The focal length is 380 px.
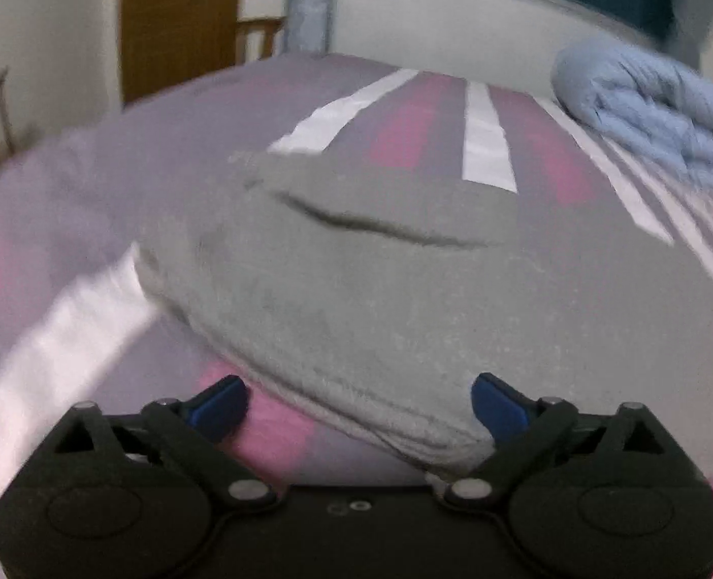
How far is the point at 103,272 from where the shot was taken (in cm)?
19.1

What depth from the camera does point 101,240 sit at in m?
0.214

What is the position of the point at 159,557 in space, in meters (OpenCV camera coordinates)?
(-0.029, 0.038, 0.039)

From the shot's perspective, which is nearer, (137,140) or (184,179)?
(184,179)

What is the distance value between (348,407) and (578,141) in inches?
24.77

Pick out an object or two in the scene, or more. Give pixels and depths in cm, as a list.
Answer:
- striped bed [40,354]: 14.1 cm
- wooden door [177,13]: 132.8 cm

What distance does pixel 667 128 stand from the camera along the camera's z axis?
56.6cm

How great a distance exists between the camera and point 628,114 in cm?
59.0

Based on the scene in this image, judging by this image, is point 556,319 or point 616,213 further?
point 616,213

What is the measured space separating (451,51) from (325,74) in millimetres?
920

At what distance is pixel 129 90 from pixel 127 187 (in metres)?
1.996

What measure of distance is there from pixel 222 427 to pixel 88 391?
7.5 centimetres

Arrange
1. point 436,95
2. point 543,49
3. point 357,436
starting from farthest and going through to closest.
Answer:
point 543,49 → point 436,95 → point 357,436

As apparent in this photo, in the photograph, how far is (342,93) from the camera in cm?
57.1

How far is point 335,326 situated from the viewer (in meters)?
0.170

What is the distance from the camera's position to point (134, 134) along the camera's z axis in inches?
14.93

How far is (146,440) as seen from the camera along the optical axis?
0.253ft

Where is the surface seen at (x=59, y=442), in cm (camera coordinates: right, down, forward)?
(-7.0, 3.6, 6.4)
